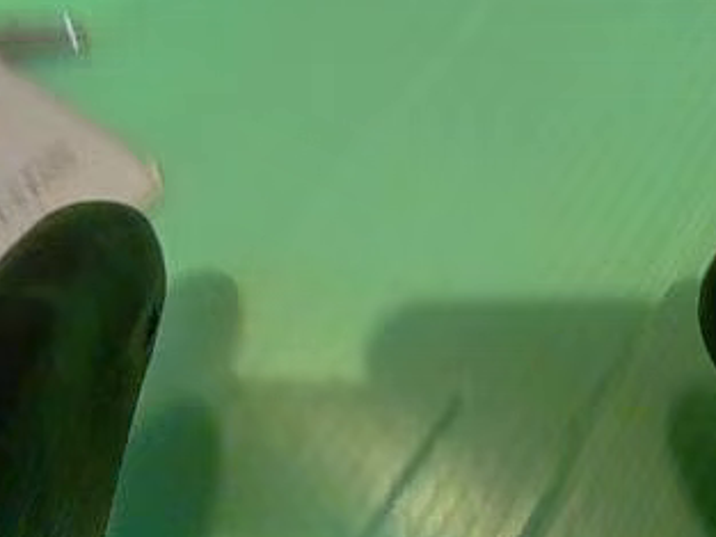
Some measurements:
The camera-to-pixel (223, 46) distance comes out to 6.0in.
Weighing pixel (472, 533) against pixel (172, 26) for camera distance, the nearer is pixel (472, 533).
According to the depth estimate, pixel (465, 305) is 4.9in from the camera.
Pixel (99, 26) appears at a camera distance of 6.2in.
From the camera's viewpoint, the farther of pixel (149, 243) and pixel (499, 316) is pixel (499, 316).
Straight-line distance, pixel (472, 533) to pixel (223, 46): 3.5in.
